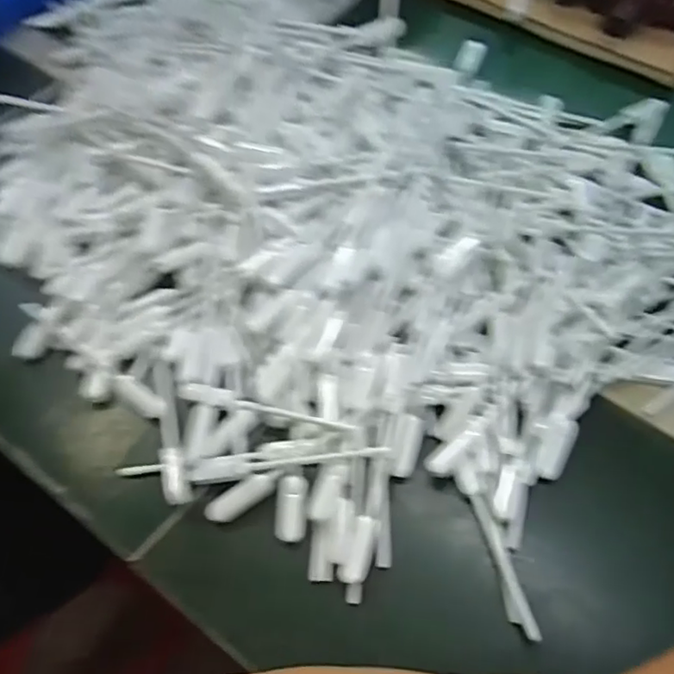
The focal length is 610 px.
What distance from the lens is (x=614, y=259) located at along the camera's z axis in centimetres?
47.6

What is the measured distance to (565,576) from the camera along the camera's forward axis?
366mm

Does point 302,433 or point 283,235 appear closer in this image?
point 302,433

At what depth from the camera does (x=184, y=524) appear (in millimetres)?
424

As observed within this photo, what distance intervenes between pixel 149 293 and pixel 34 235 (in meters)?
0.136

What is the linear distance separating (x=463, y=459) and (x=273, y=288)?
0.196 meters

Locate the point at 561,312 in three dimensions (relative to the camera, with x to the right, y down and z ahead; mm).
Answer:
(164, -16, 434)

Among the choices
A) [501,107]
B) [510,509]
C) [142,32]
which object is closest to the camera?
[510,509]

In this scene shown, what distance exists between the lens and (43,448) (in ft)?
2.174

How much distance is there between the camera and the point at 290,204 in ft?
1.722

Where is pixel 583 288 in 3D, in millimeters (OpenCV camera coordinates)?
(189, -35, 456)

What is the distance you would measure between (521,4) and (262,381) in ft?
1.670

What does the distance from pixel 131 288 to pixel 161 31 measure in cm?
30.6

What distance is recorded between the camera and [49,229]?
23.23 inches

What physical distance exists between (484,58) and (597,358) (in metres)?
0.407

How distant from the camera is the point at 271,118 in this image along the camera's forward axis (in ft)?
1.885

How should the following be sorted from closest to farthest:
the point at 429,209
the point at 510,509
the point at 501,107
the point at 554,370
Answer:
the point at 510,509 → the point at 554,370 → the point at 429,209 → the point at 501,107

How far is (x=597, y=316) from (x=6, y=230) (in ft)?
1.639

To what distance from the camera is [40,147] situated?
643 millimetres

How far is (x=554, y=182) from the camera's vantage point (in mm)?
527

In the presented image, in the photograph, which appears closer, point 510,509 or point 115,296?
point 510,509

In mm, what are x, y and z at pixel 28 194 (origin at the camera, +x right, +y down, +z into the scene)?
(-264, -116, 607)

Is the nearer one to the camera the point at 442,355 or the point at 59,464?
the point at 442,355
